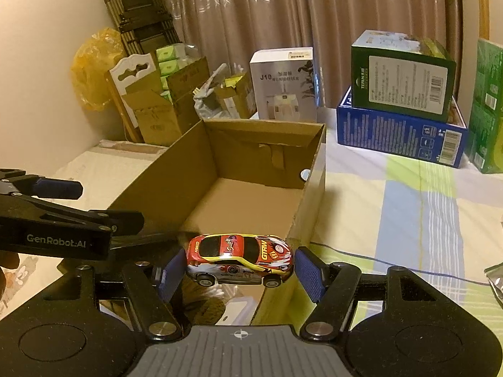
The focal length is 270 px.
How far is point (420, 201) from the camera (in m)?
0.38
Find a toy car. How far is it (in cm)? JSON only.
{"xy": [232, 259], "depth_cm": 12.9}
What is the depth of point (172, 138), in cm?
124.5
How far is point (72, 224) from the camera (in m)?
0.12
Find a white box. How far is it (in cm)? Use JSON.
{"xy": [280, 72], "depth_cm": 51.4}
